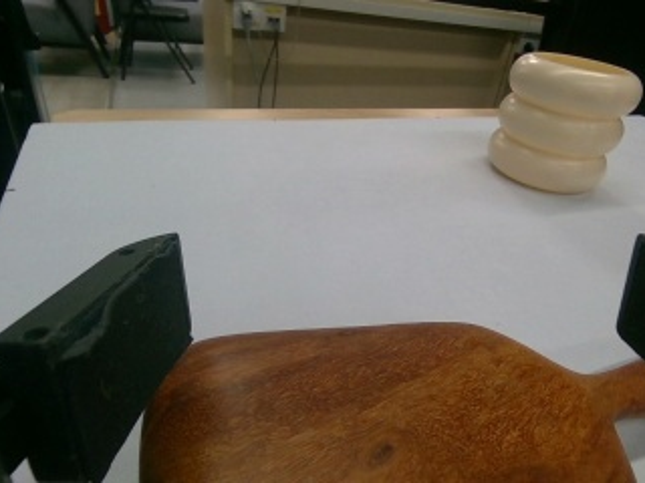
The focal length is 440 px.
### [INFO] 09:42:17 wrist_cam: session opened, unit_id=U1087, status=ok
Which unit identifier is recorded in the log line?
U1087

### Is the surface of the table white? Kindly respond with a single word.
Yes

### Camera-to-spot at pixel (440, 47) range?
roughly 1.63 m

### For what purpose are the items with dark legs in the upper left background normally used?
Sitting.

### Straight-line distance, the point at (563, 121) to the spot at pixel (23, 43)?
roughly 1.44 m

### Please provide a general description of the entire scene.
A brown wooden object with a handle lies in the foreground on a white tabletop, between two dark gripper fingers. A cream-coloured object made of three stacked rings stands towards the far right of the table. Behind the table, chairs, a beige panel and wall sockets with cables are visible.

### what is distance of the point at (563, 121) to the camera
roughly 0.33 m

